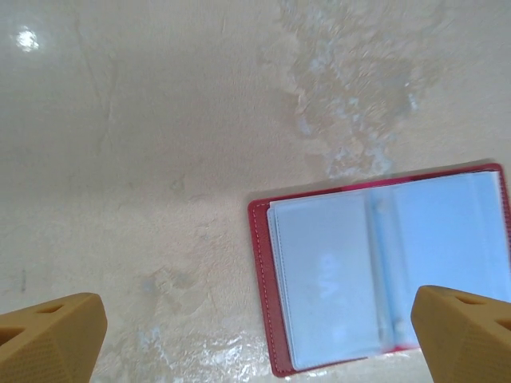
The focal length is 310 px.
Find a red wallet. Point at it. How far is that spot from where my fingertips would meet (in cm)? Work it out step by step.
Where the fingertips would meet: pixel (255, 302), depth: about 9.4 cm
Red wallet: pixel (383, 271), depth: about 18.7 cm
Forward = object depth - fingertip depth = 18.7 - 9.4 = 9.3 cm
Right of the fingertips: about 7.9 cm
Down from the fingertips: about 1.6 cm
Total distance = sqrt(forward^2 + right^2 + down^2) = sqrt(9.3^2 + 7.9^2 + 1.6^2) = 12.3 cm
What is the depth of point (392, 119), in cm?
19.2
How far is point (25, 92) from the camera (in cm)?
18.4
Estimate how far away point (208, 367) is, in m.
0.185
